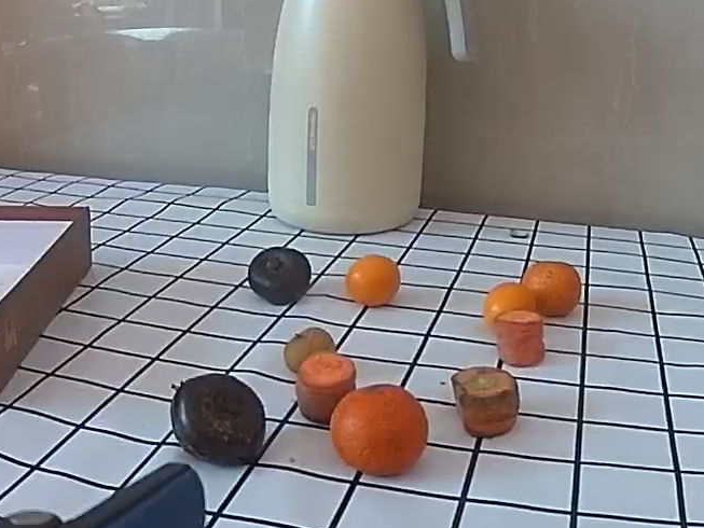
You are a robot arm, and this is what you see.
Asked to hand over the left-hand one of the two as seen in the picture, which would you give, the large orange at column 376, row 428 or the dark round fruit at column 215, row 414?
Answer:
The dark round fruit.
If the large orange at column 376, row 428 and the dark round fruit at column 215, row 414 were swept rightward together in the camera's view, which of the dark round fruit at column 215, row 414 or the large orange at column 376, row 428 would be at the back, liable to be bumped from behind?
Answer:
The dark round fruit.
